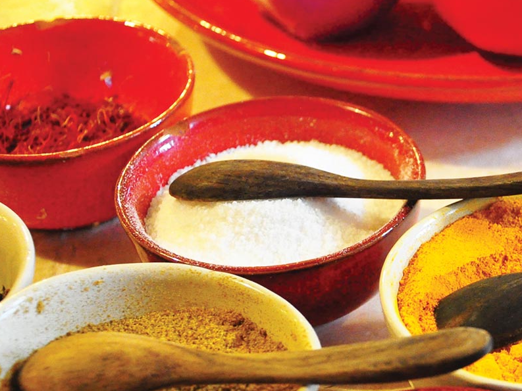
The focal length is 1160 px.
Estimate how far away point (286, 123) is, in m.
0.40
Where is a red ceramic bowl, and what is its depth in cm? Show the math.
Pixel: (278, 123)
Edge pixels: (135, 156), (406, 224)
Span in the image = √((406 − 135)² + (224 − 156)²) = 279 px
Real span ≈ 9.1 cm
Distance from the camera = focal length × real span / span in the image = 1160 × 9.1 / 279 = 37.8 cm
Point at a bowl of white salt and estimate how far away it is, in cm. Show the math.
Pixel: (277, 228)
Edge pixels: (117, 192), (411, 207)
Span in the image = √((411 − 117)² + (207 − 192)²) = 294 px
Real span ≈ 9.1 cm
Distance from the camera = focal length × real span / span in the image = 1160 × 9.1 / 294 = 35.9 cm
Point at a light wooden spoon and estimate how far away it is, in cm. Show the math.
Pixel: (181, 363)
Edge pixels: (18, 374), (490, 345)
Span in the image = √((490 − 18)² + (374 − 345)²) = 473 px
Real span ≈ 11.7 cm
Distance from the camera = focal length × real span / span in the image = 1160 × 11.7 / 473 = 28.7 cm
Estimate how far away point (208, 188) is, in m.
0.36
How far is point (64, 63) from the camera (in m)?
0.47
